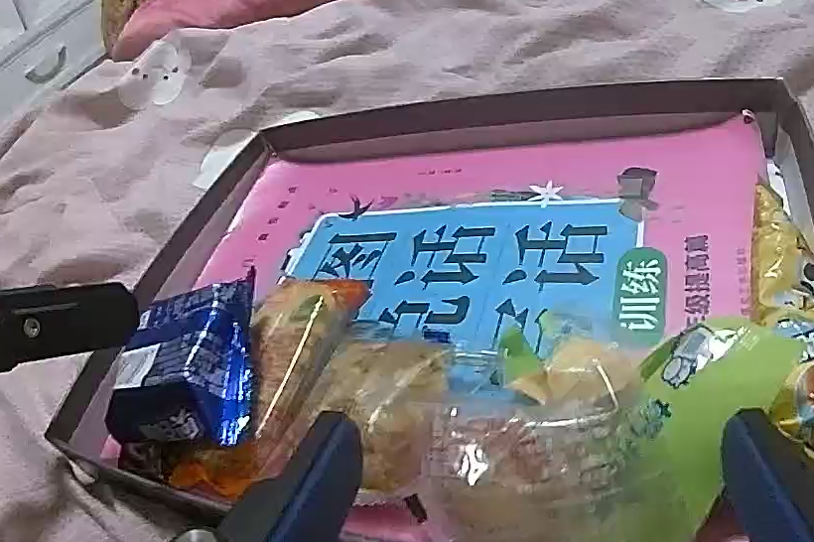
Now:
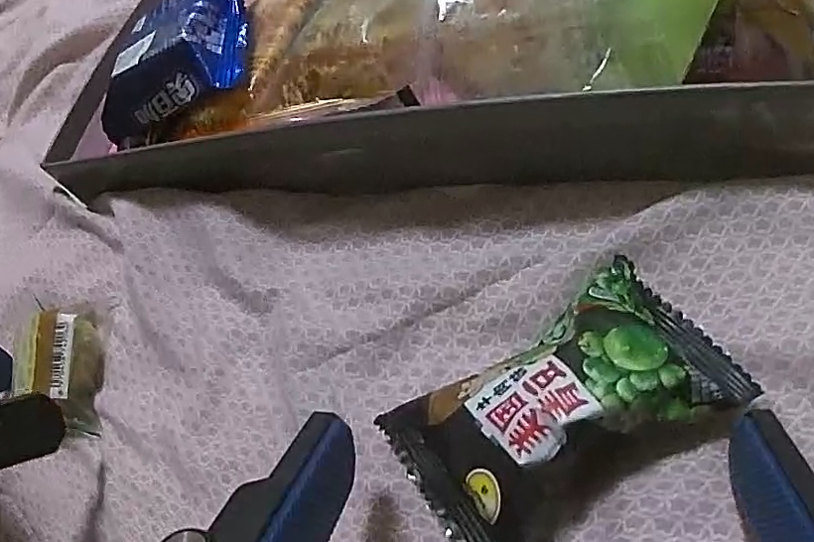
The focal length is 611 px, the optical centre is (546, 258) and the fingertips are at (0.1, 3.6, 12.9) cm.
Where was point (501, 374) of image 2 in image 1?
out of view
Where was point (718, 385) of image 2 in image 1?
out of view
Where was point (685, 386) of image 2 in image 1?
out of view
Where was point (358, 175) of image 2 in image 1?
out of view
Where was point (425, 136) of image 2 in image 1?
out of view
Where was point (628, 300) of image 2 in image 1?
out of view
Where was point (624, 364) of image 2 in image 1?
out of view
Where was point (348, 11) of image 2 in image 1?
[356, 389]
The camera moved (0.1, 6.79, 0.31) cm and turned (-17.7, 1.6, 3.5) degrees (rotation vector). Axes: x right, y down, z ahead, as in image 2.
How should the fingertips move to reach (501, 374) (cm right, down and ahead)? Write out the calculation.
In image 1: out of view, so can't triangulate
Depth ≈ 12.4 cm
Right of the camera = (x − centre x) × depth ÷ focal length = (501 − 546) × 12.4 ÷ 611 = -0.9 cm
Down from the camera = (y − centre y) × depth ÷ focal length = (374 − 258) × 12.4 ÷ 611 = 2.4 cm
Offset = (right, down, depth) − fingertips = (-0.9, 2.4, 12.4) − (0.1, 3.6, 12.9) = (-1.0, -1.2, -0.5) cm
If I closed now, would that point be between the fingertips? maybe
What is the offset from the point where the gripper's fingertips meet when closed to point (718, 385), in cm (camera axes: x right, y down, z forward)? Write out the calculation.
In image 1: out of view, so can't triangulate
Depth ≈ 11.8 cm
Right of the camera ≈ 3.5 cm
Down from the camera ≈ 2.6 cm
Offset = (right, down, depth) − fingertips = (3.5, 2.6, 11.8) − (0.1, 3.6, 12.9) = (3.4, -1.0, -1.1) cm
If I closed now, would that point be between the fingertips? maybe
